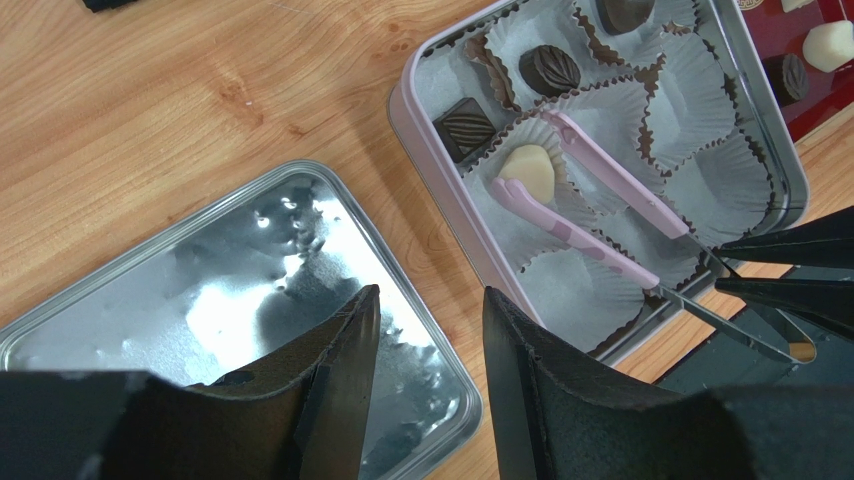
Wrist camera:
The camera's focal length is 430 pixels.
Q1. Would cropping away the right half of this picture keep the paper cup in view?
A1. no

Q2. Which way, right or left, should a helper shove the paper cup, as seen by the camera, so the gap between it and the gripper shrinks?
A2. left

